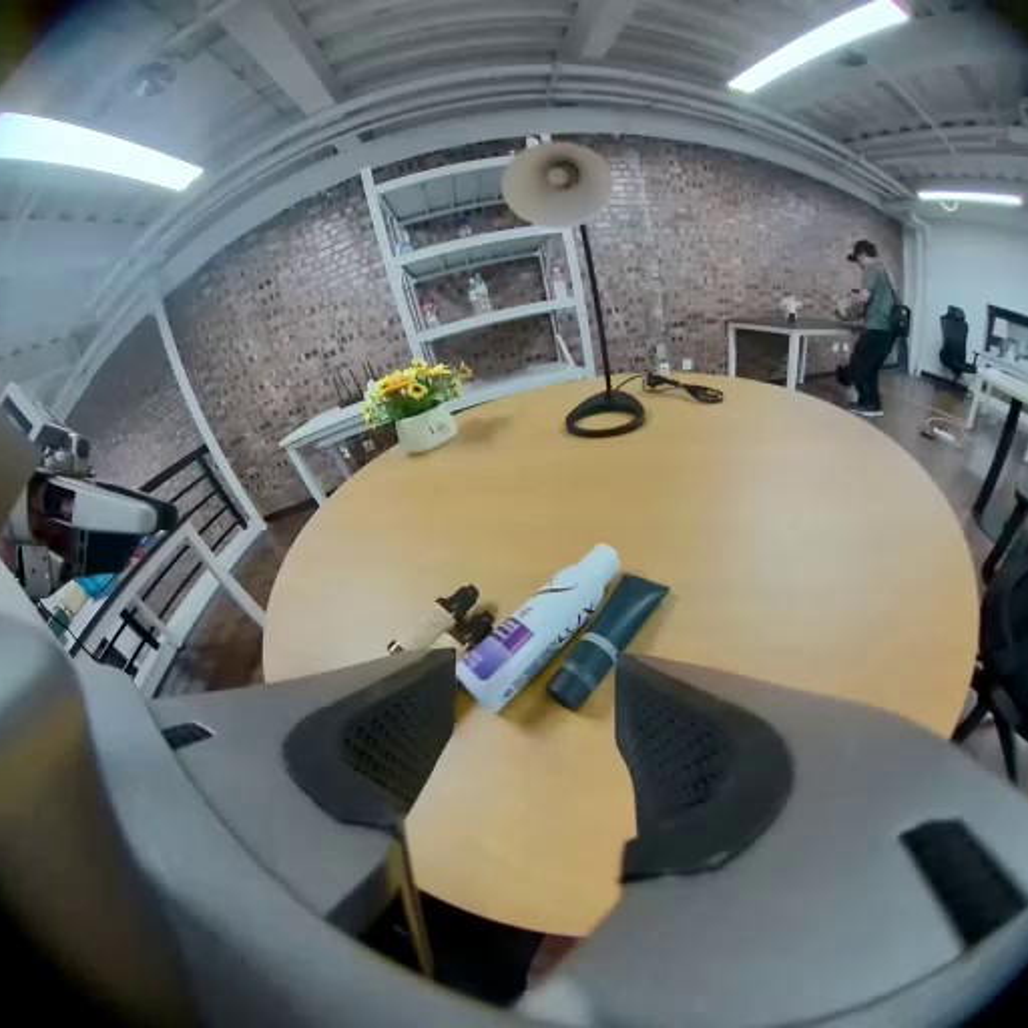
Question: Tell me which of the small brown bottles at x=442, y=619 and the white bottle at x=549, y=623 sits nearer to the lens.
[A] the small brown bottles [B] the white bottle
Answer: B

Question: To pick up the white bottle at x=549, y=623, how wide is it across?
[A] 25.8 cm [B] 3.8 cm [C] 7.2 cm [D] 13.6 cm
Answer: B

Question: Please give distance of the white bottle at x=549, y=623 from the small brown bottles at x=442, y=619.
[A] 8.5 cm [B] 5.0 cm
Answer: A

